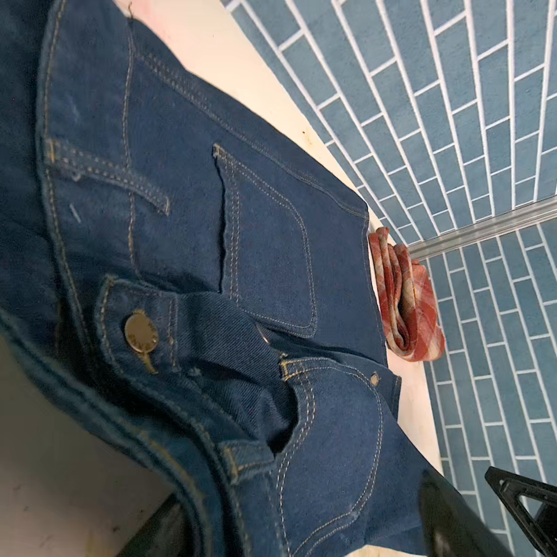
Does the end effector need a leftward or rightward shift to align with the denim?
left

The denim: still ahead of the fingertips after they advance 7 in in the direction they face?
no

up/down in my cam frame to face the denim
up

